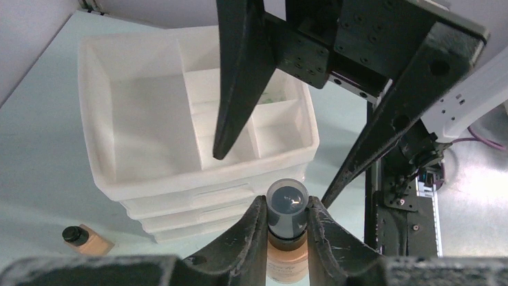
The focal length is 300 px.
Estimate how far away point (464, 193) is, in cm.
62.0
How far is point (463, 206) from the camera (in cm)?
60.7
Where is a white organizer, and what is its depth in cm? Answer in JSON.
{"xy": [149, 72], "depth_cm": 36.8}
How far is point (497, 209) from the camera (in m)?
0.614
